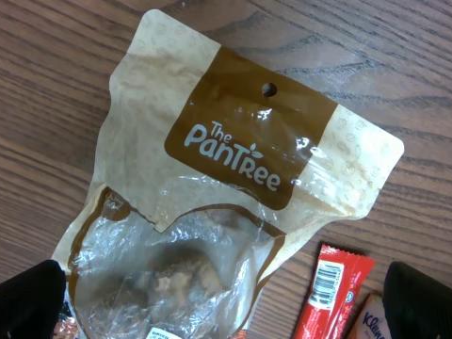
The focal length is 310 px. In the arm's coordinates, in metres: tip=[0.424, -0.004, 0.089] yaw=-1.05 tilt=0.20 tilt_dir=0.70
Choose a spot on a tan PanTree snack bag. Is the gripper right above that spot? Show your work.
Tan PanTree snack bag: pixel (239, 161)
Spot straight below the gripper: (223, 202)
Error right in the picture ≈ 0.008 m
Error up in the picture ≈ 0.022 m
Picture right, in the arm's axes = (cos(yaw), sin(yaw)) = (cos(-1.05), sin(-1.05)) = (0.498, -0.867)
Picture up, in the arm's axes = (-sin(yaw), cos(yaw)) = (0.867, 0.498)
Move = error right × picture right + error up × picture up = 0.008 × (0.498, -0.867) + 0.022 × (0.867, 0.498) = (0.023, 0.004) m
Target = tip + move = (0.424, -0.004) + (0.023, 0.004) = (0.447, 0.000) m
Distance to move = √(0.023² + 0.004²) = 0.023 m
Lined up (within 0.02 m)? 0.023 ≥ 0.02, so no
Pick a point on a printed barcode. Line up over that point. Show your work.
Printed barcode: pixel (329, 273)
Spot straight below the gripper: (223, 202)
Error right in the picture ≈ 0.066 m
Error up in the picture ≈ -0.053 m
Picture right, in the arm's axes = (cos(yaw), sin(yaw)) = (cos(-1.05), sin(-1.05)) = (0.498, -0.867)
Picture up, in the arm's axes = (-sin(yaw), cos(yaw)) = (0.867, 0.498)
Move = error right × picture right + error up × picture up = 0.066 × (0.498, -0.867) + (-0.053) × (0.867, 0.498) = (-0.013, -0.084) m
Target = tip + move = (0.424, -0.004) + (-0.013, -0.084) = (0.411, -0.088) m
Distance to move = √((-0.013)² + (-0.084)²) = 0.085 m
Lined up before the move (within 0.02 m)? 0.085 ≥ 0.02, so no
